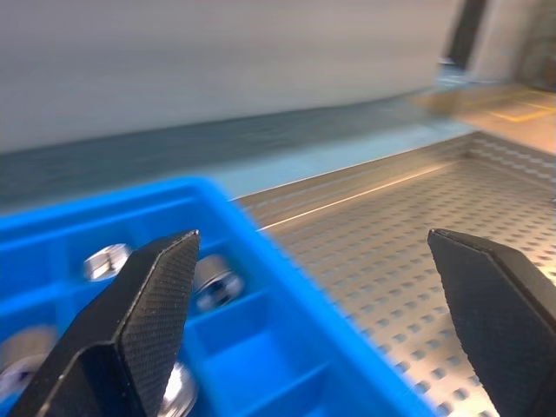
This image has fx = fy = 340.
**Question:** What's the depth of pixel [321, 381] in this frame?
**Answer:** 0.156m.

**Question:** Need depth of pixel [363, 254] from the camera.
**Answer:** 0.296m.

**Question:** From this vantage point, how far off is pixel [298, 336]?
**Answer:** 0.171m.

**Question:** What distance is pixel [396, 254] from the camera at?
**Answer:** 0.297m.

**Question:** Please give distance of pixel [393, 156] from pixel [420, 175].
**Answer:** 0.062m.

**Question:** Give me the range from the camera to pixel [393, 156].
**Answer:** 0.392m.

**Question:** is pixel [396, 179] closer than 0.23m to the camera
Return a boolean.
**Answer:** False

**Question:** What depth does the camera see pixel [420, 175] at?
**Answer:** 0.428m.

